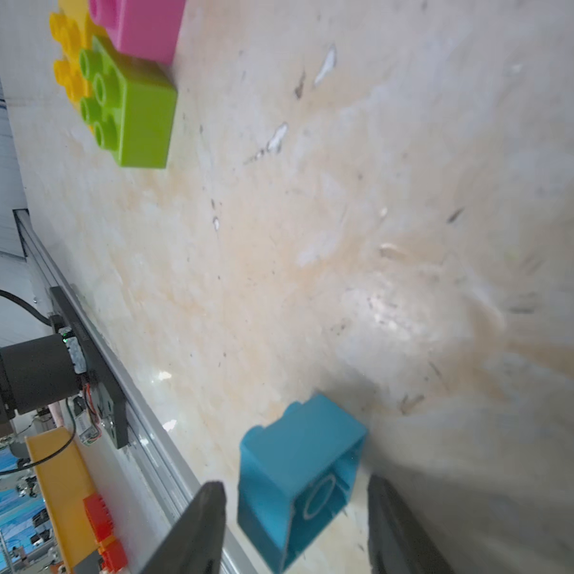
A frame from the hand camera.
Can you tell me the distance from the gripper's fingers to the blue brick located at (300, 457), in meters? 0.019 m.
